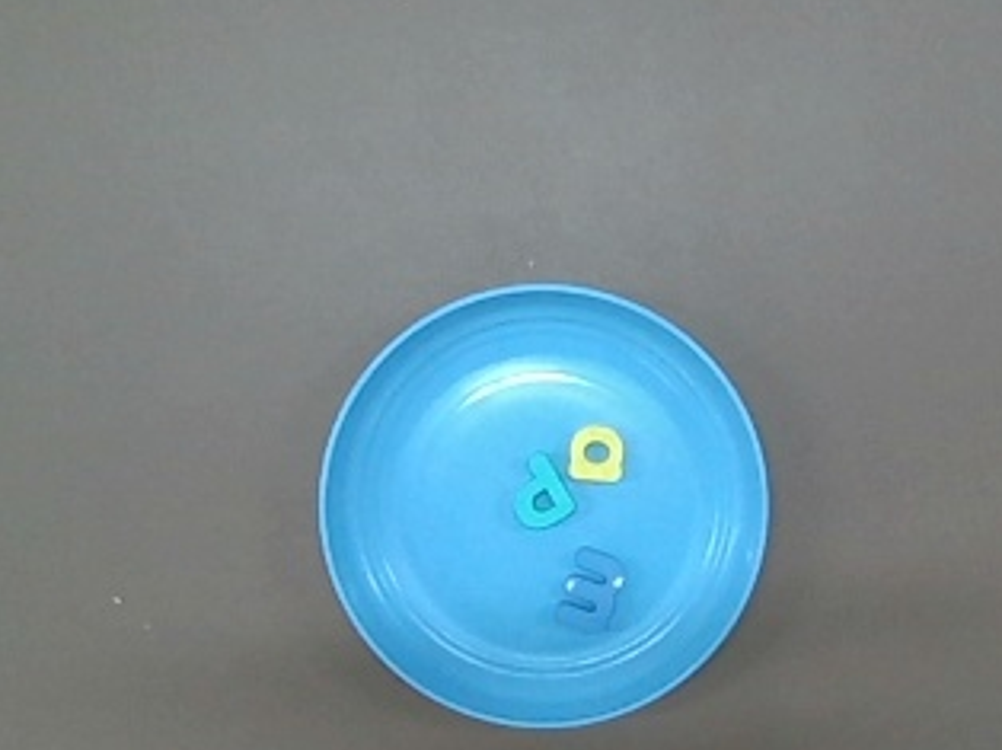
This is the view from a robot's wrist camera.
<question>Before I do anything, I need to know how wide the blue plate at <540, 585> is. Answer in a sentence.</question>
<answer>I'd put it at 7.8 inches.</answer>
